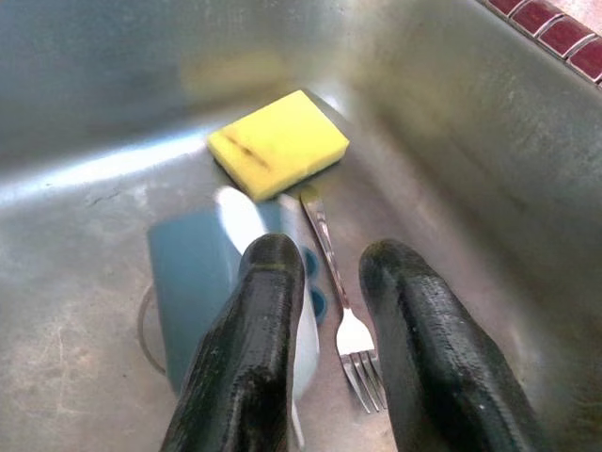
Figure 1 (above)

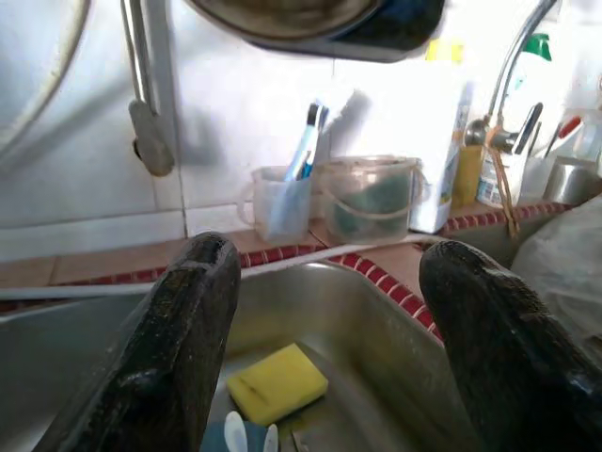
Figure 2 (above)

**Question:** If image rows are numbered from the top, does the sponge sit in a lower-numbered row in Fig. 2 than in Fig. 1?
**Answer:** no

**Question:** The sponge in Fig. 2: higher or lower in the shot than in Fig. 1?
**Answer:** lower

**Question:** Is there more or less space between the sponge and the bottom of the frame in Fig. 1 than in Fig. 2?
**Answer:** more

